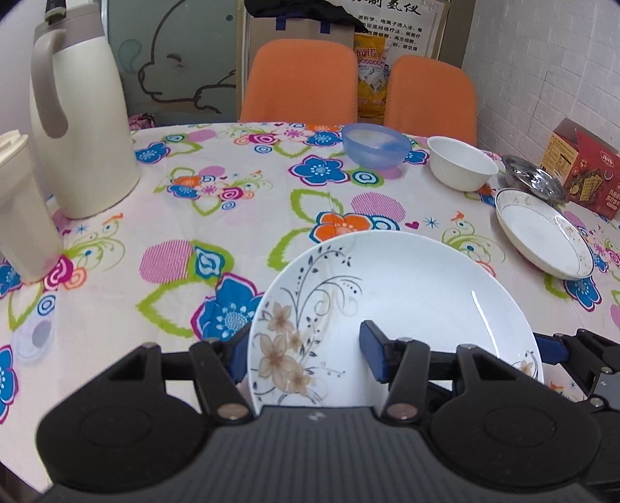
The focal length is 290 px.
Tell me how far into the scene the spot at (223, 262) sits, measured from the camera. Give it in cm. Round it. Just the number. 24
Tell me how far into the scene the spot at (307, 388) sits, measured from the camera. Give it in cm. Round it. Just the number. 14
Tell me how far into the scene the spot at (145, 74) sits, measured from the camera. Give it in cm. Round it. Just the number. 107
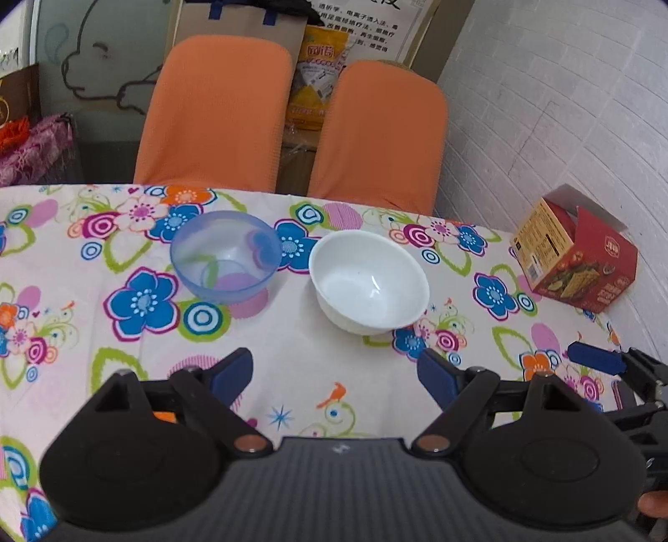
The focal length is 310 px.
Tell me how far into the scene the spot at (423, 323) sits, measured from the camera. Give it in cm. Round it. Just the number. 32
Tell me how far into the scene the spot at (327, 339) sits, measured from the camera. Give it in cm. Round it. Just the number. 28
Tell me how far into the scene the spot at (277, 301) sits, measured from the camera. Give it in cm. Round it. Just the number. 29
